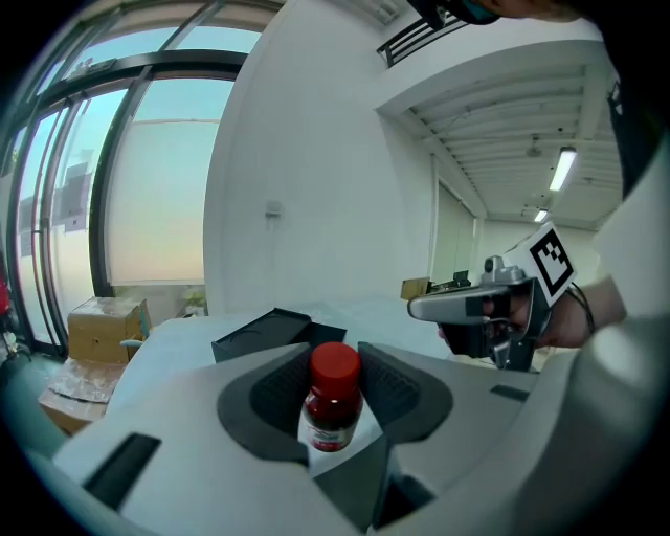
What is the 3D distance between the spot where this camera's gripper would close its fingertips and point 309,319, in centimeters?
37.3

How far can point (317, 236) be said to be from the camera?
3.299 feet

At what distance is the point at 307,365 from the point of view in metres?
0.10

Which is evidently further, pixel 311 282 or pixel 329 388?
pixel 311 282

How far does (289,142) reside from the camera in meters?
0.80

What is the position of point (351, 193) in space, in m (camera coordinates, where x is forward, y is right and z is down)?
(1.096, 0.117, -0.547)

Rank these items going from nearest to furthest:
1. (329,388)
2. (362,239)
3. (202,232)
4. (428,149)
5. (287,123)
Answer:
(329,388), (202,232), (287,123), (362,239), (428,149)

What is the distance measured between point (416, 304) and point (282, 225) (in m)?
0.86

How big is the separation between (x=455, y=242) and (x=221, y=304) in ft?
12.61

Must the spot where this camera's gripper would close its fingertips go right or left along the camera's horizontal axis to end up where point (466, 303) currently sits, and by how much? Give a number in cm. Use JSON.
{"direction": "right", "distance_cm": 11.4}

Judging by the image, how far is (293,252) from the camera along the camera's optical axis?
935 millimetres

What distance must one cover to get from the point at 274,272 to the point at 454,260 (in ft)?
11.64

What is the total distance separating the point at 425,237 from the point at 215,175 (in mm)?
2078

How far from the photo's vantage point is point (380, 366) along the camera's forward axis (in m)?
0.08

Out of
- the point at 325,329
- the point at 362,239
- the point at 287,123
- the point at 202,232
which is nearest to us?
the point at 325,329

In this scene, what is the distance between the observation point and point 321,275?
1064mm

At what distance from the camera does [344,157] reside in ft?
3.34

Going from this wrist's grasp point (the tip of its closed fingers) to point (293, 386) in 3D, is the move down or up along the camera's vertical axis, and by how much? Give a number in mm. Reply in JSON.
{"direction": "down", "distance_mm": 19}

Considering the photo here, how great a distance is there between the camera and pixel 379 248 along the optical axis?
1.34 meters

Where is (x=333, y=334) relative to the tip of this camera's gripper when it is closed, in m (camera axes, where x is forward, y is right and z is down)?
(0.333, -0.014, 0.144)

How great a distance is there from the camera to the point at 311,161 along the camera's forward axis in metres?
0.89

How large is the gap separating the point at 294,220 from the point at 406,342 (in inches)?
33.09

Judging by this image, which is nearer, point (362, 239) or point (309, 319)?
point (309, 319)

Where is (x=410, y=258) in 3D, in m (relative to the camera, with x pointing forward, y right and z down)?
(1.651, 0.837, -0.103)

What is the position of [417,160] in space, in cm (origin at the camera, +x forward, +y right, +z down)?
(151.8, 95.4, -124.8)

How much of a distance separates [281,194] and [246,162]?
0.861ft

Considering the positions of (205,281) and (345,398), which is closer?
(345,398)
